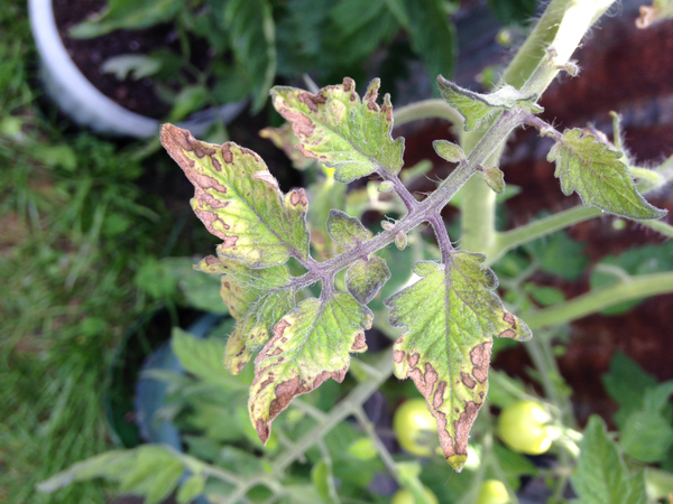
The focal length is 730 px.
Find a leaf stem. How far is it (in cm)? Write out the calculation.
Location: (442, 236)
Opposite edges: (434, 214), (448, 263)
Size in pixels = sqrt((448 - 434)**2 + (263 - 214)**2) = 51 px
Actual size ~ 1.5 cm
Depth = focal length * actual size / size in pixels = 730 * 1.5 / 51 = 21.5 cm
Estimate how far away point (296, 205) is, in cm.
23.0
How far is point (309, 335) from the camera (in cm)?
22.5
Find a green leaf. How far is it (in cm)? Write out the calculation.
Location: (451, 342)
Opposite edges: (451, 465), (455, 252)
Size in pixels = sqrt((455 - 451)**2 + (465 - 252)**2) = 213 px
Actual size ~ 6.4 cm
Depth = focal length * actual size / size in pixels = 730 * 6.4 / 213 = 21.9 cm
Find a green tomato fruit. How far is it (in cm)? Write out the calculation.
Location: (525, 428)
Opposite edges: (507, 407), (544, 451)
Size in pixels = sqrt((544 - 507)**2 + (451 - 407)**2) = 57 px
Actual size ~ 2.9 cm
Depth = focal length * actual size / size in pixels = 730 * 2.9 / 57 = 37.1 cm
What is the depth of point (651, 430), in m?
0.384
